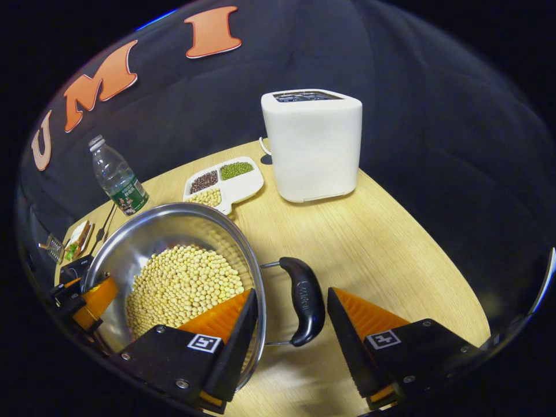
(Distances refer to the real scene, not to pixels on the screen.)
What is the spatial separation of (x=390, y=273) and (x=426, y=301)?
66mm

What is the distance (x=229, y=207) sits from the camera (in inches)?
10.99

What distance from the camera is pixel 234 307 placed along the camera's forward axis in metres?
0.110

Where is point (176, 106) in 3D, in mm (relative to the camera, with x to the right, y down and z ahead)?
(-321, -361, 433)

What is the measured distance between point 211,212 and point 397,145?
26.89 inches

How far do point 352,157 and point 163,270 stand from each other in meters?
0.310

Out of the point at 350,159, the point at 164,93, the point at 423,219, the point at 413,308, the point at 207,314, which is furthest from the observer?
the point at 423,219

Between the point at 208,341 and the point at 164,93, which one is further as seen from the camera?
the point at 164,93

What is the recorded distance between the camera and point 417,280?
0.517 ft

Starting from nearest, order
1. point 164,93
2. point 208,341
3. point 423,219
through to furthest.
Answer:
point 208,341 → point 164,93 → point 423,219

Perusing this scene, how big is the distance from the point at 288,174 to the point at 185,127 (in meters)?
0.472

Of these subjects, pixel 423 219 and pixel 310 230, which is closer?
pixel 310 230

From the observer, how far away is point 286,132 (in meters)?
0.197

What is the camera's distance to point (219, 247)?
212mm

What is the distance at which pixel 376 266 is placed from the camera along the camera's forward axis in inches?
7.34

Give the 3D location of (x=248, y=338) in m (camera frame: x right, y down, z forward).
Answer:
(-0.021, 0.096, 0.092)

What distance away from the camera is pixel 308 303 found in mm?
115

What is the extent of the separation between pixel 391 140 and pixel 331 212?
0.548m

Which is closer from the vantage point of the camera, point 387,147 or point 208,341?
point 208,341

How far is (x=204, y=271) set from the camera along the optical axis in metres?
0.201

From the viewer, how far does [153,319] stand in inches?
5.92

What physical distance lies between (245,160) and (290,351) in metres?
0.397

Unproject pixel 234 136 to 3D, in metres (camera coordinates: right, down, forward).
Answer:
(-0.150, -0.276, 0.573)
